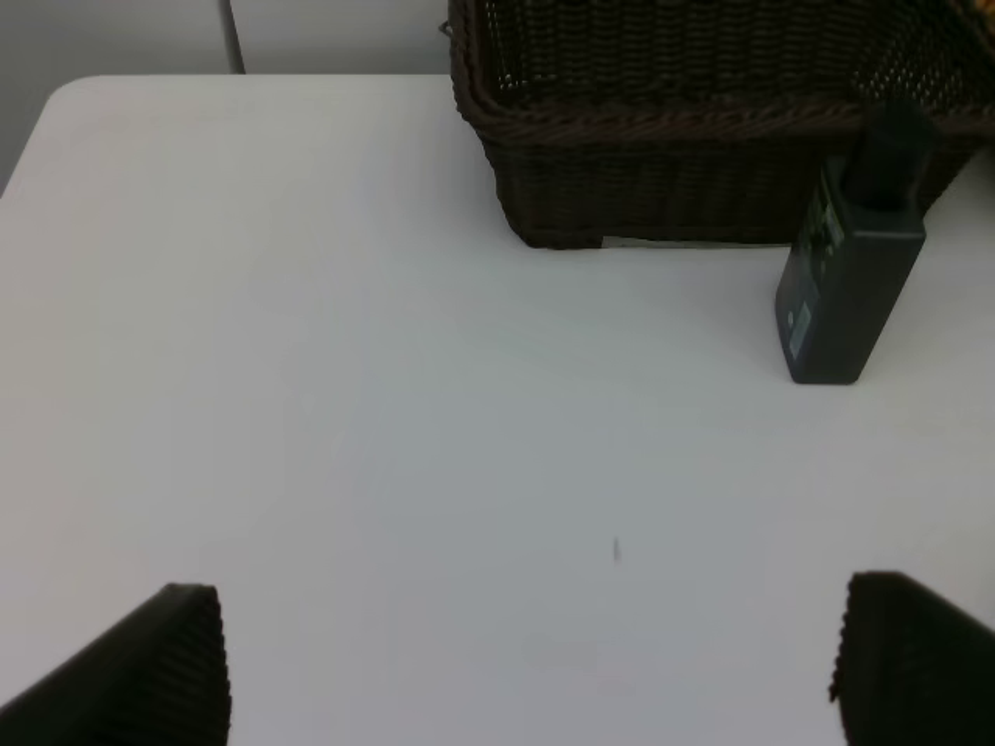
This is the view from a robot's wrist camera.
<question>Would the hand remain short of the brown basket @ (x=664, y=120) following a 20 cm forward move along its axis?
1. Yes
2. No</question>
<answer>1</answer>
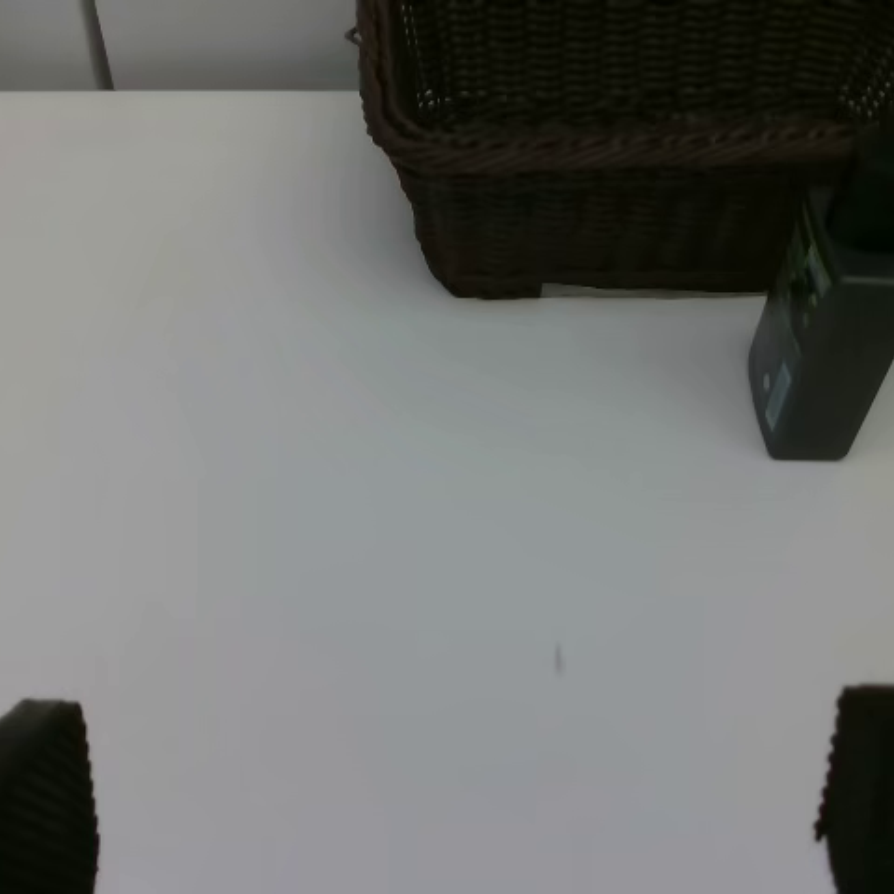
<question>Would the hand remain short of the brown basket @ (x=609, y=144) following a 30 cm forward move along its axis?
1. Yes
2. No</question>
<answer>1</answer>
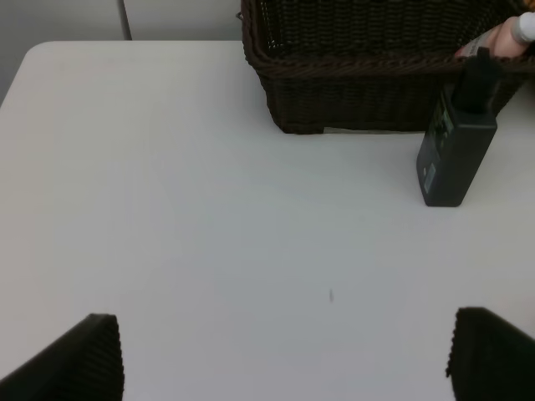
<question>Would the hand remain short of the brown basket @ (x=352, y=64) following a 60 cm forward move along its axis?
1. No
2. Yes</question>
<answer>1</answer>
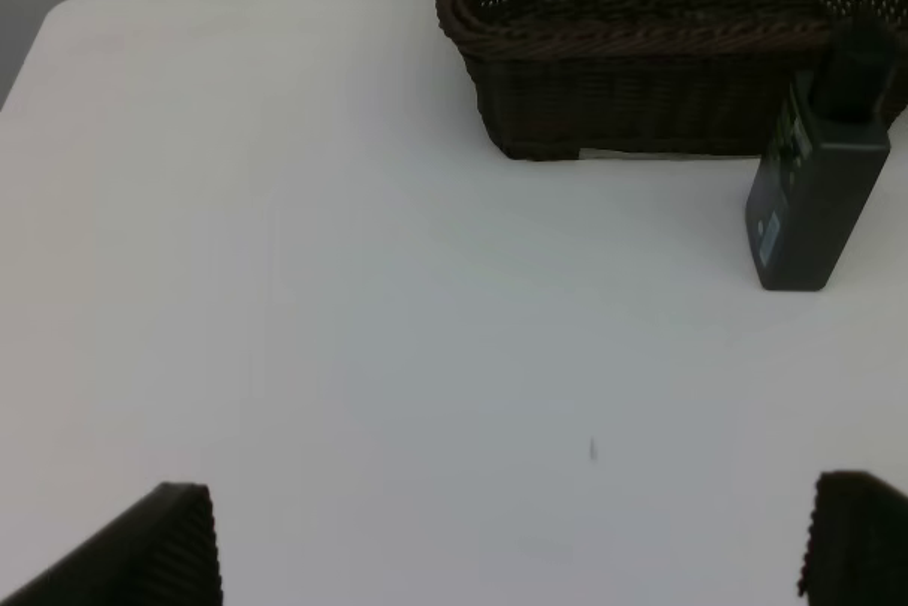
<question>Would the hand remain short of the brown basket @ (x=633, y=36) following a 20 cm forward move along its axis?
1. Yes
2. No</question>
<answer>1</answer>
